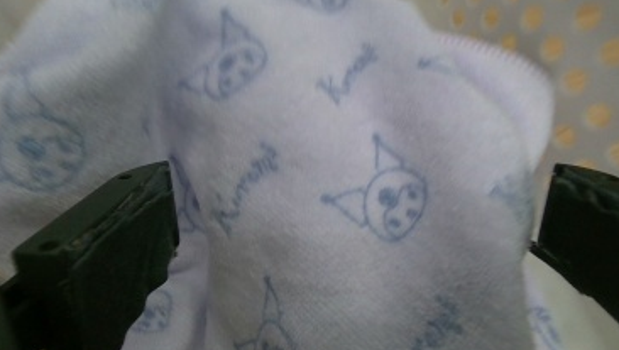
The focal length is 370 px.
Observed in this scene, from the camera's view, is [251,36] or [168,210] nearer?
[168,210]

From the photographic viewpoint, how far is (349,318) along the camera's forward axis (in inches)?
3.29

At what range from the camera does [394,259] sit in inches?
3.46

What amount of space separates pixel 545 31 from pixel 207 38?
0.404ft

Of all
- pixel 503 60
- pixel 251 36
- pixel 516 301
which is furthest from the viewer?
pixel 503 60

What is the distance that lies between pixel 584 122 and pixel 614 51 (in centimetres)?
2.6

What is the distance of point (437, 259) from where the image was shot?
0.08 metres

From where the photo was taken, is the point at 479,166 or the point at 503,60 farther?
the point at 503,60

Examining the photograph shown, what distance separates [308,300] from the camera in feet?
0.28

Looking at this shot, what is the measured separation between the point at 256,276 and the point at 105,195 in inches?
1.64

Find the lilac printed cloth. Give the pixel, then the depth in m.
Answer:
(350, 176), 0.095 m

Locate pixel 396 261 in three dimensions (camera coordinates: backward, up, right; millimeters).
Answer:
(-88, -21, 21)

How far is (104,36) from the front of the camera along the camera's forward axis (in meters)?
0.09

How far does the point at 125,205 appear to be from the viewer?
71 mm

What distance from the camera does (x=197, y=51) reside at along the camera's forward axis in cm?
11.1

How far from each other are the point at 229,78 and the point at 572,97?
12.3cm

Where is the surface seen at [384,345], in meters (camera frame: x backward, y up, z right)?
(-0.081, -0.038, 0.017)

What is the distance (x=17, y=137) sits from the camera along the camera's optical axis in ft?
0.28
